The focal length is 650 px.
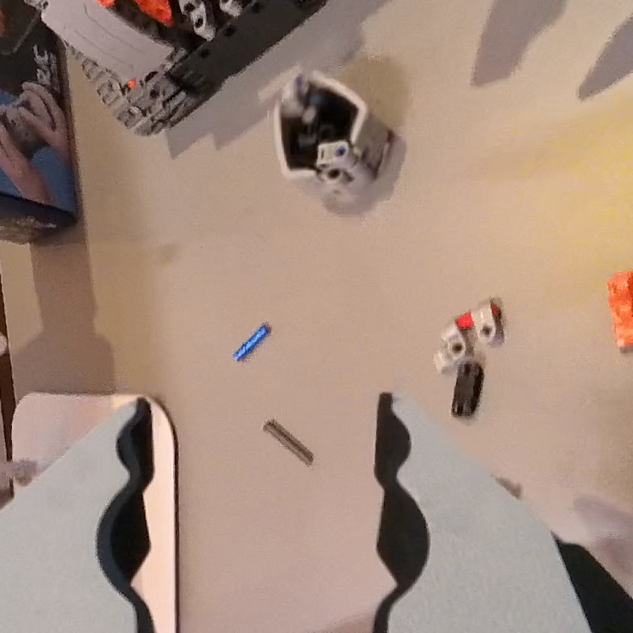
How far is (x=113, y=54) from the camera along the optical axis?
30.7 centimetres

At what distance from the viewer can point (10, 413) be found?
45.6 cm

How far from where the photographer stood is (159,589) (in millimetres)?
352

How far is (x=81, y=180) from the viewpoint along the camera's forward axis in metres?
0.426

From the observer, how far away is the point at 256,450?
0.328 metres

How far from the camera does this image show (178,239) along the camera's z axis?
37.3 cm

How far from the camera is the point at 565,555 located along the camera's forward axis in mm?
87
